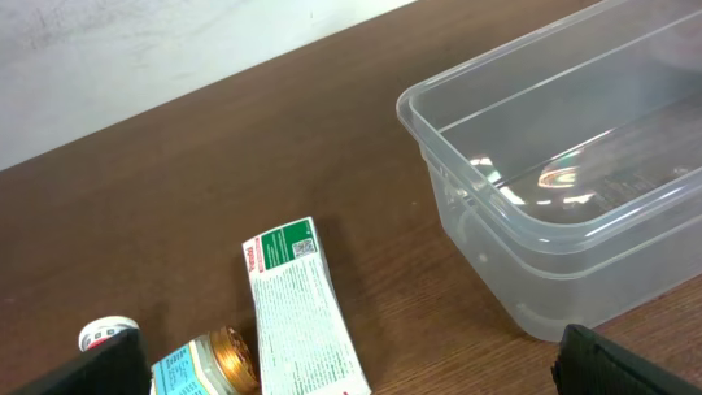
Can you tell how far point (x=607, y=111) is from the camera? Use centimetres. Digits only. 28.9
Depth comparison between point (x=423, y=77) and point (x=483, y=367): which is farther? point (x=423, y=77)
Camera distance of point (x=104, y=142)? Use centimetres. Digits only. 53.1
